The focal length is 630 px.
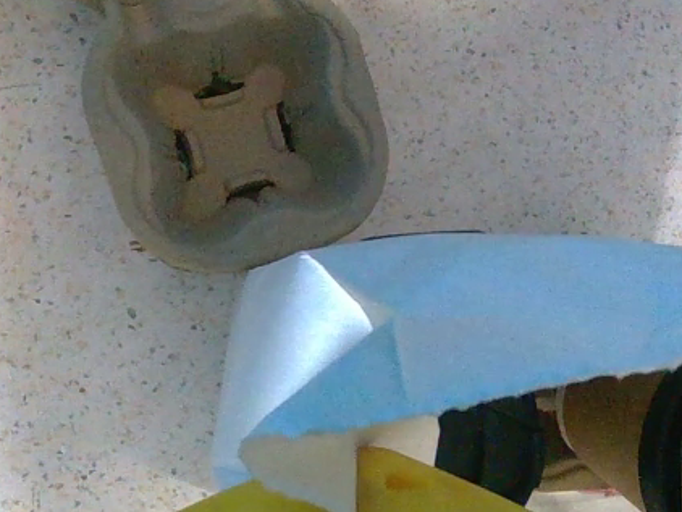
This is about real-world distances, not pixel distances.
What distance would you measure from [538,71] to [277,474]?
328mm

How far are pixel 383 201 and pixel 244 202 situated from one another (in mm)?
86

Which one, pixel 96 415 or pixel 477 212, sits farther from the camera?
pixel 477 212

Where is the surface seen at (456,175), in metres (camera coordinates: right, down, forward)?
(0.062, -0.043, 0.337)

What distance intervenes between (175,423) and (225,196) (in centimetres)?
11.3

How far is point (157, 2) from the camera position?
227 mm

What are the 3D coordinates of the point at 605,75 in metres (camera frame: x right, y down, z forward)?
(0.153, -0.105, 0.360)

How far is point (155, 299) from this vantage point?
298 millimetres

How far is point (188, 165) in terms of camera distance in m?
0.265

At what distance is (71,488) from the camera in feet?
0.941

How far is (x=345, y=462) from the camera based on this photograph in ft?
0.257

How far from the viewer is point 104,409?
0.291 meters

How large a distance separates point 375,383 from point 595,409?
21.8cm

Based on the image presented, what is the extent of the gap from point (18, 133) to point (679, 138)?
0.360 m

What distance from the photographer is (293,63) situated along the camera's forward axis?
259 mm

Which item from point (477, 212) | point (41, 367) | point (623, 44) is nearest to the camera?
point (41, 367)

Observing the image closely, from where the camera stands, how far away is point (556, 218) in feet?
1.147

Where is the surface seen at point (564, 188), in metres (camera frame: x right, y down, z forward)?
(0.126, -0.038, 0.351)

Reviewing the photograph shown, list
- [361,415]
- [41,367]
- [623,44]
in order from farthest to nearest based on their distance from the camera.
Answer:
[623,44]
[41,367]
[361,415]

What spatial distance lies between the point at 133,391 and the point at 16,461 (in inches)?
2.27

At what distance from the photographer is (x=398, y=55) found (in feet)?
1.086

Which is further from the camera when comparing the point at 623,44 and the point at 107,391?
the point at 623,44

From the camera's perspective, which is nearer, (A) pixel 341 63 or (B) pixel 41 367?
(A) pixel 341 63
